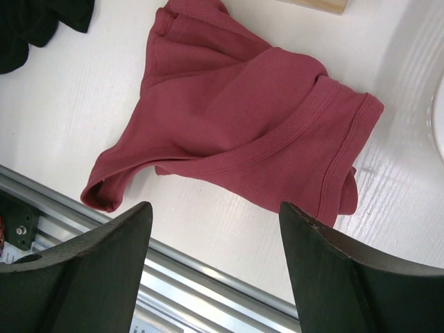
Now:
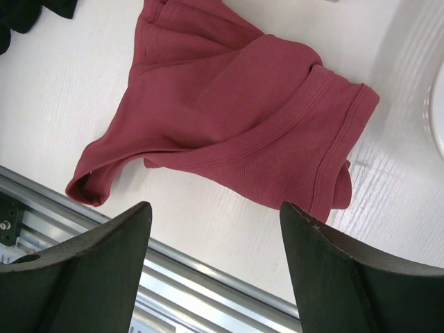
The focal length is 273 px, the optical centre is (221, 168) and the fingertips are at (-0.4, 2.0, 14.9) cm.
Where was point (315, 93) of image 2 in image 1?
[321, 103]
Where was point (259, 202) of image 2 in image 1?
[268, 208]
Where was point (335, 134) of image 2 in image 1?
[341, 142]
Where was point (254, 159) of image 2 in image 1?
[263, 166]
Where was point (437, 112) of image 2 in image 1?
[438, 121]
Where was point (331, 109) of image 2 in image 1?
[337, 118]
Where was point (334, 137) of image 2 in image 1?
[340, 145]
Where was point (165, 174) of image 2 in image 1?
[175, 181]
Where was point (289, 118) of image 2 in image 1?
[296, 127]
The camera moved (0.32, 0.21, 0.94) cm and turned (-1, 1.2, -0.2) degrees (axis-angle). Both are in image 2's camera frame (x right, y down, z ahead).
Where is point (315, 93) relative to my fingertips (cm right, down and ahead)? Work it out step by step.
Same point in image 1: (321, 103)
Lens distortion: small
Corrected for the turn = (321, 103) rotated by (1, -1.2, 0.2) degrees = (315, 99)
Disparity in y = 99 - 93 = 6 px, too small to triangulate
Estimated depth ~ 22.5 cm
Right of the camera = (x - centre x) * depth / focal length = (315 - 221) * 22.5 / 273 = 7.7 cm
Down from the camera = (y - centre y) * depth / focal length = (93 - 168) * 22.5 / 273 = -6.2 cm
From the fingertips = (right, down, depth) - fingertips = (7.7, -6.2, 22.5) - (-0.4, 2.0, 14.9) = (8.1, -8.2, 7.6) cm
Between the fingers? no
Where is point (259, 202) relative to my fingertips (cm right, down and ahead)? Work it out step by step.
Same point in image 1: (268, 208)
Lens distortion: small
Corrected for the turn = (268, 208) rotated by (1, -1.2, 0.2) degrees = (262, 203)
Disparity in x = 262 - 259 = 3 px, too small to triangulate
Estimated depth ~ 24.1 cm
Right of the camera = (x - centre x) * depth / focal length = (259 - 221) * 24.1 / 273 = 3.4 cm
Down from the camera = (y - centre y) * depth / focal length = (202 - 168) * 24.1 / 273 = 3.0 cm
From the fingertips = (right, down, depth) - fingertips = (3.4, 3.0, 24.1) - (-0.4, 2.0, 14.9) = (3.8, 1.0, 9.2) cm
Between the fingers? no
